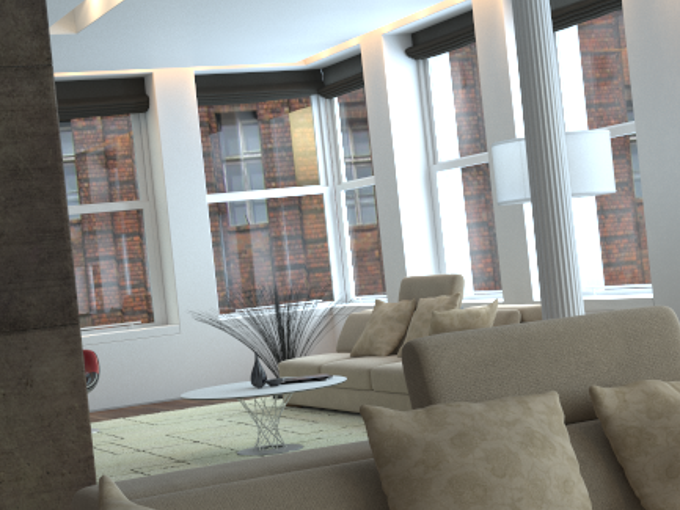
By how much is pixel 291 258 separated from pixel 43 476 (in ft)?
27.5

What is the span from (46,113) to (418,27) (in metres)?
6.88

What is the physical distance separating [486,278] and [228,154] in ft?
10.3

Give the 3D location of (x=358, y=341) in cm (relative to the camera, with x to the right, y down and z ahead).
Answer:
(14, 65, 1043)

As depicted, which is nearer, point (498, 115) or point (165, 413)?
point (498, 115)

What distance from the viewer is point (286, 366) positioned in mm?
10777

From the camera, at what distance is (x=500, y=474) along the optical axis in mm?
3044

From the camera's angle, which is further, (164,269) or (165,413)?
(164,269)

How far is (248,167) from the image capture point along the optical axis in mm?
13428

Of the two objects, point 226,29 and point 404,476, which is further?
point 226,29

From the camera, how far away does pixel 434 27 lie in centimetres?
1175

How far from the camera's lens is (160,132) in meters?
12.7

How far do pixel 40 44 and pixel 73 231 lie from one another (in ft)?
24.3

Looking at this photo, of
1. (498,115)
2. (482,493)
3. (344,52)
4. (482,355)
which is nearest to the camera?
(482,493)

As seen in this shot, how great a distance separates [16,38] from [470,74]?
6.66 meters

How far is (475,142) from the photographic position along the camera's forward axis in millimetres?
11512

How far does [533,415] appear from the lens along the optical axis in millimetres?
3222

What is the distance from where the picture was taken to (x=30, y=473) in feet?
17.1

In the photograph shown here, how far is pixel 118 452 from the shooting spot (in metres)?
9.06

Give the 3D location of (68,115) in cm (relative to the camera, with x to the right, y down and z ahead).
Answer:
(-246, -127, 1251)

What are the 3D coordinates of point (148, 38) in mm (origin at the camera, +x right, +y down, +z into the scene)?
(-1495, -1690, 10798)

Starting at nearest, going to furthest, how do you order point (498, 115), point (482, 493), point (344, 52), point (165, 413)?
point (482, 493) → point (498, 115) → point (165, 413) → point (344, 52)

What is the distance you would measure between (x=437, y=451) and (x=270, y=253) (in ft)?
34.2
